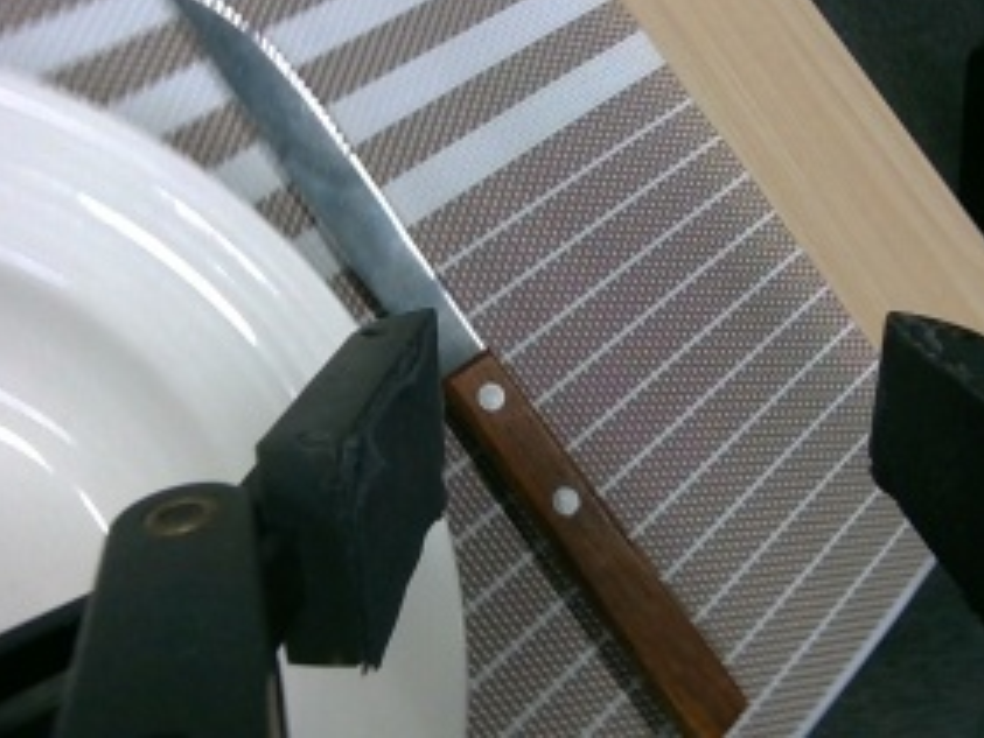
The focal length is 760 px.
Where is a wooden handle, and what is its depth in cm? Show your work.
Location: (691, 680)
Edges: (568, 568), (622, 529)
Size in the image = √((622 - 568)² + (568 - 529)²) = 67 px
True size ≈ 1.4 cm
Distance = focal length × true size / size in the image = 760 × 1.4 / 67 = 15.9 cm
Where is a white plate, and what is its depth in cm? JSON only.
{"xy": [96, 327], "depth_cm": 12.8}
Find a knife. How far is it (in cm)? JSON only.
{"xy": [495, 414], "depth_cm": 16.2}
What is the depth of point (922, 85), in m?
1.149
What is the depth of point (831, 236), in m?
0.250
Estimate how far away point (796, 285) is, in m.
0.208
